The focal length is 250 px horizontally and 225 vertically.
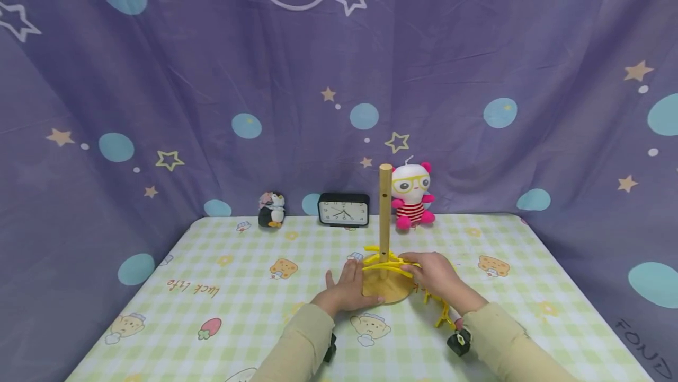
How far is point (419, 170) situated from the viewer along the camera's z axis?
67.2cm

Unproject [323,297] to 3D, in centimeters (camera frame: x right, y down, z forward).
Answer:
(-4.2, 21.8, 46.7)

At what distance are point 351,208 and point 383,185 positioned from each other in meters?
0.328

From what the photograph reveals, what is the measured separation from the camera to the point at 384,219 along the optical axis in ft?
1.484

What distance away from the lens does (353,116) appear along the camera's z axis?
0.631 m

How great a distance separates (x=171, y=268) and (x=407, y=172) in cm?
67.3

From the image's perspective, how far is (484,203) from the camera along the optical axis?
73.6cm

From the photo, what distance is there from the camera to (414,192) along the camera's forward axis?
2.195ft

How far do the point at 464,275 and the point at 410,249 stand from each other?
13.9 centimetres

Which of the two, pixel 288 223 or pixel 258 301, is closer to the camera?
pixel 258 301

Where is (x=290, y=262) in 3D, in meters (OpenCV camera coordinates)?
(-0.142, 0.202, 0.641)

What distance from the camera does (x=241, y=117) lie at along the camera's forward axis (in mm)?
626

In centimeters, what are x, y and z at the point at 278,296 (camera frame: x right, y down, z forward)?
(-15.2, 26.2, 56.6)

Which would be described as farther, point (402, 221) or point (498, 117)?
point (402, 221)

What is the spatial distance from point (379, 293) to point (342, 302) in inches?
4.81

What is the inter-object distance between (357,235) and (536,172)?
488mm

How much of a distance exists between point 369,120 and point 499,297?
52.9 centimetres

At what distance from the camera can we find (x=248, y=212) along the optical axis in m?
0.820

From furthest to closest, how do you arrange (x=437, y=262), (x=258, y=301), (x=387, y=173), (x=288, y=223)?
(x=288, y=223) > (x=258, y=301) > (x=437, y=262) > (x=387, y=173)

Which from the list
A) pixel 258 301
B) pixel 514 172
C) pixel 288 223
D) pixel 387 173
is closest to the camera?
pixel 387 173

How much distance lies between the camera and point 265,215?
0.720 metres

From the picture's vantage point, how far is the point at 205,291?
58.9 centimetres
